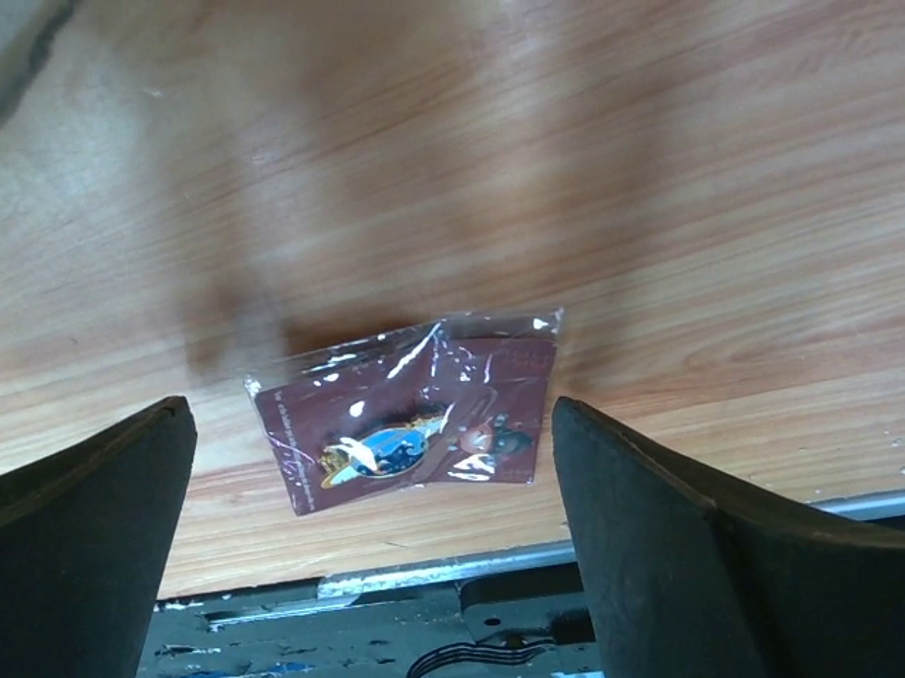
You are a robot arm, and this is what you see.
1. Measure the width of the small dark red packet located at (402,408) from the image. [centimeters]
7.1
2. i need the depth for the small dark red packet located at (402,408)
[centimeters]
15.0
